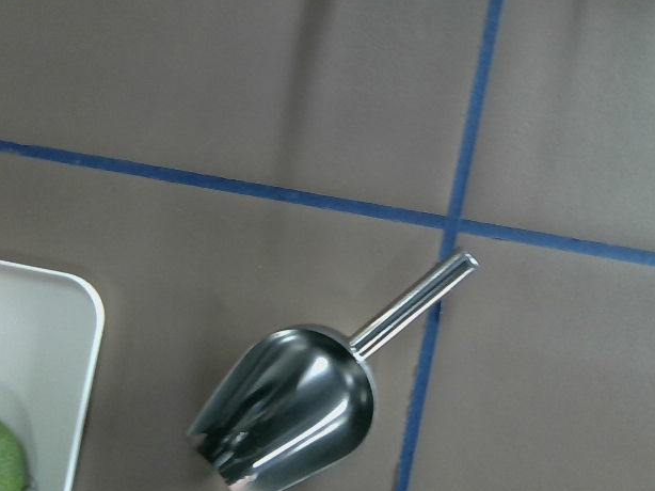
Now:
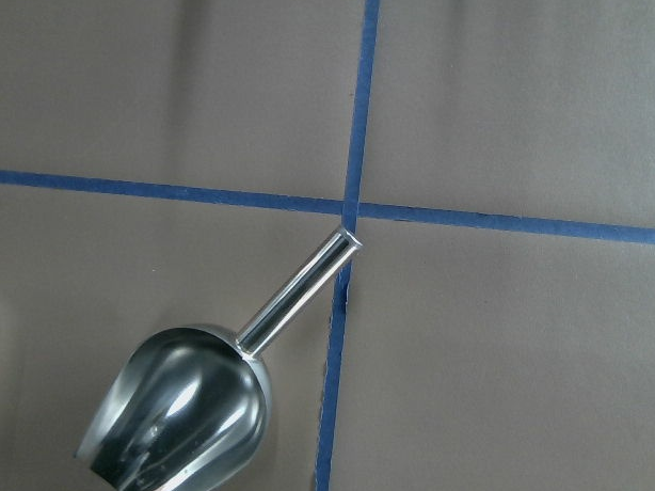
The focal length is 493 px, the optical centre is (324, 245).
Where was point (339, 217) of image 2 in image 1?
[441, 231]
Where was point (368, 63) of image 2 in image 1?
[480, 86]
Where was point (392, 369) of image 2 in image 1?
[478, 376]
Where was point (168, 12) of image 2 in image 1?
[287, 17]
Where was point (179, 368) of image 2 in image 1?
[292, 364]
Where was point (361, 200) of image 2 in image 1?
[462, 216]
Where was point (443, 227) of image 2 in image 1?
[537, 249]
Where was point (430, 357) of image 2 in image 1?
[515, 367]
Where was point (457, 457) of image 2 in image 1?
[531, 458]
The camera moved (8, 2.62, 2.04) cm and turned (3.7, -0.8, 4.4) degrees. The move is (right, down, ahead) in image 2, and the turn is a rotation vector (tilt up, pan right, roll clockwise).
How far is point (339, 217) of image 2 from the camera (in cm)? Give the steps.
Same point in image 1: (441, 231)
Lens distortion: small
Corrected for the turn = (441, 231) rotated by (-3.7, 0.8, -4.4) degrees = (448, 254)
Disparity in x = 448 − 339 = 109 px
Pixels from centre = 448 − 324 = 124 px
Depth = (focal length × move right − pixels from centre × move ahead) / disparity = (493 × 8 − 124 × 2.04) / 109 = (3944 − 252.96) / 109 = 3691.04 / 109 = 33.9 cm
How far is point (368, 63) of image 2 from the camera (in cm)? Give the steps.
Same point in image 1: (480, 86)
Lens distortion: small
Corrected for the turn = (480, 86) rotated by (-3.7, 0.8, -4.4) degrees = (473, 108)
Disparity in x = 473 − 368 = 105 px
Pixels from centre = 473 − 324 = 149 px
Depth = (focal length × move right − pixels from centre × move ahead) / disparity = (493 × 8 − 149 × 2.04) / 105 = (3944 − 303.96) / 105 = 3640.04 / 105 = 34.7 cm
